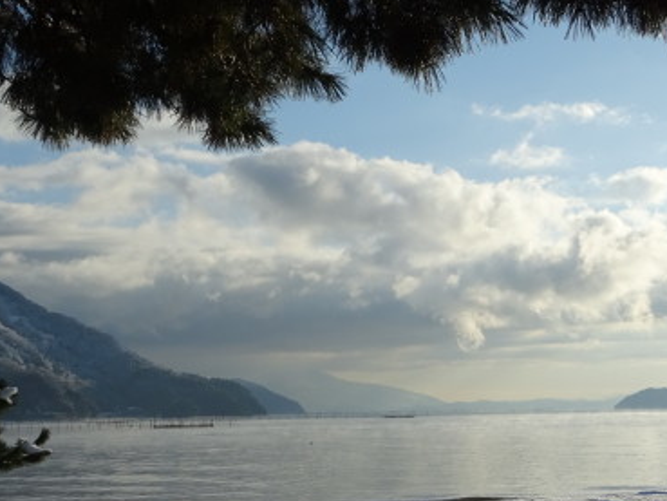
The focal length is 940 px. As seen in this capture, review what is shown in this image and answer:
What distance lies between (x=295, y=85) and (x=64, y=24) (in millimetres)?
1324

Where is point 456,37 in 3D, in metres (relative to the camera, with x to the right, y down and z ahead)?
(0.70, -1.22, 5.32)

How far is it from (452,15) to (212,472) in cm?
5424

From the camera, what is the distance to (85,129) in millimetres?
5396

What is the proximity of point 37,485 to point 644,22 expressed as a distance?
48474 millimetres

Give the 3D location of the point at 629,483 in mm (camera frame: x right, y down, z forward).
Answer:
(12982, 10203, 40205)

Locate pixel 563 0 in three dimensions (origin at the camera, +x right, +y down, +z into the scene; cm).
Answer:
(119, -129, 478)

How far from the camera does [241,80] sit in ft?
17.3

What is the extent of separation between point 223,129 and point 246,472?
5273 cm

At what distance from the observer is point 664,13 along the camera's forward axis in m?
4.40

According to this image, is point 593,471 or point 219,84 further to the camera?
point 593,471

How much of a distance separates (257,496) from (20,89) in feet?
116

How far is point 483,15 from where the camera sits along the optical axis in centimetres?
501

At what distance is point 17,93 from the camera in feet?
17.3

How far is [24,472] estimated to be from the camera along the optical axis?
195 feet

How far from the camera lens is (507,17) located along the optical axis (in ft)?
16.3

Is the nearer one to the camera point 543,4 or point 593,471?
point 543,4

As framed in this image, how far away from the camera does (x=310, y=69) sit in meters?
5.59

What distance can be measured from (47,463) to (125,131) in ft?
225

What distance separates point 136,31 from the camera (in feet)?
17.0
